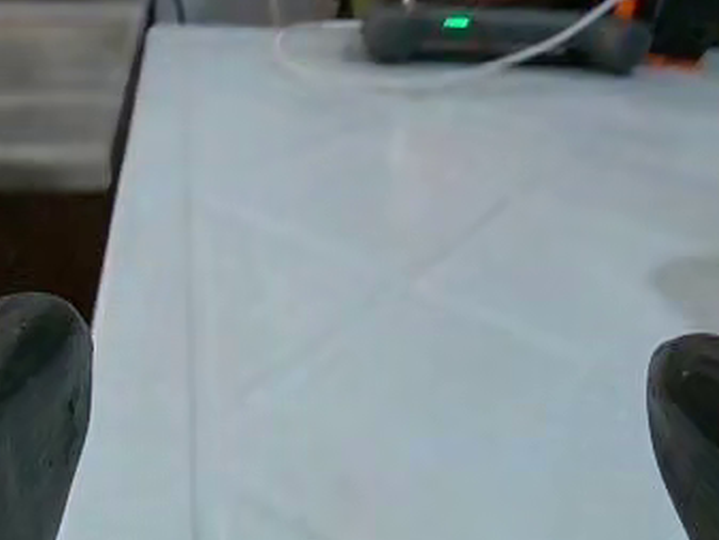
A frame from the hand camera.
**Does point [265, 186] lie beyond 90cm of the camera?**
no

